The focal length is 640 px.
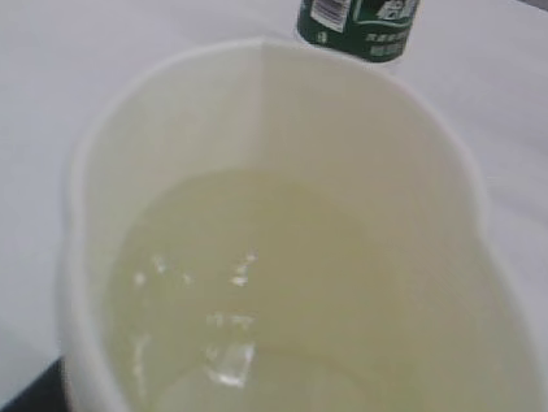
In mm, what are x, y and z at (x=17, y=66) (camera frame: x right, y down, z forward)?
(-121, -66, 295)

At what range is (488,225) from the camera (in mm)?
276

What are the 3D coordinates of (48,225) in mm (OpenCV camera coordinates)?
(-79, 7, 222)

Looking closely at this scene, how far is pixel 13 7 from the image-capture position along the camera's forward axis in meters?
0.340

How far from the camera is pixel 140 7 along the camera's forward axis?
377 mm

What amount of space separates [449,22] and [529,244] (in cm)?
24.4

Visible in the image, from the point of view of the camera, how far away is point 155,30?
0.357 meters

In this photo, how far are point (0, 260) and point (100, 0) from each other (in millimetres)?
217

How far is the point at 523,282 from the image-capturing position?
0.256m

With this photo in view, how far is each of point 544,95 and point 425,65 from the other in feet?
0.244

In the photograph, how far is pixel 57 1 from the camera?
1.171 ft

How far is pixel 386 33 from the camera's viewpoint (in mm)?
322

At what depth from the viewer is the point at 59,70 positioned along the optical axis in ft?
0.990

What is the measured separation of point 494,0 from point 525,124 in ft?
0.697

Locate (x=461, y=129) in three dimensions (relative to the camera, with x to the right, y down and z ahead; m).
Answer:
(0.098, -0.040, 0.342)

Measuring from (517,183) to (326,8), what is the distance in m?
0.125

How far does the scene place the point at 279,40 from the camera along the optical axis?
38.3cm

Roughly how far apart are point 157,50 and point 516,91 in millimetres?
216
